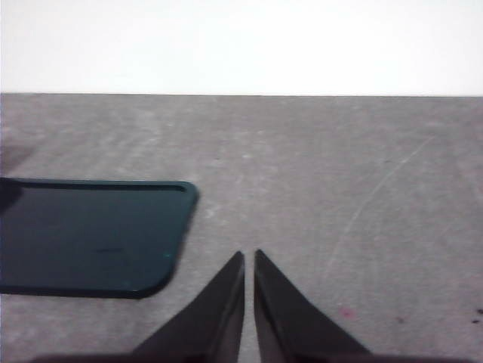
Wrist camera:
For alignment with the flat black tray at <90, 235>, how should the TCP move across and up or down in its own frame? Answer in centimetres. left: 15.0, then down: 9.5
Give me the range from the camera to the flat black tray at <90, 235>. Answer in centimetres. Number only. 32.6
